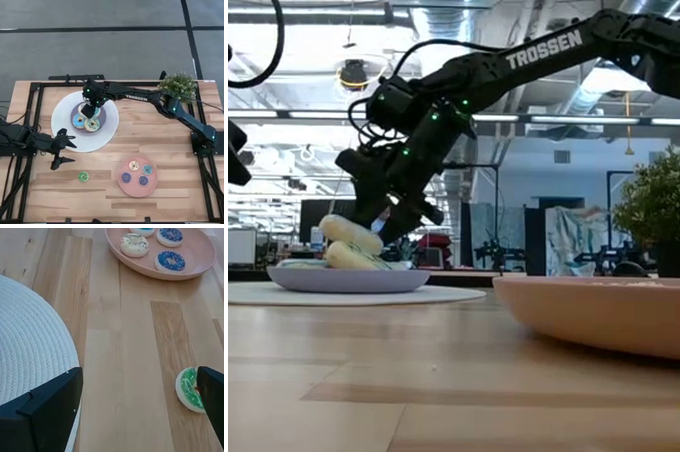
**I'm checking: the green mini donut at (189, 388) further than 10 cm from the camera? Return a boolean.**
true

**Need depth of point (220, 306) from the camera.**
29.8 cm

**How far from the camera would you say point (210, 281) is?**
33.1 cm

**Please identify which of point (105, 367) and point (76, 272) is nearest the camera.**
point (105, 367)

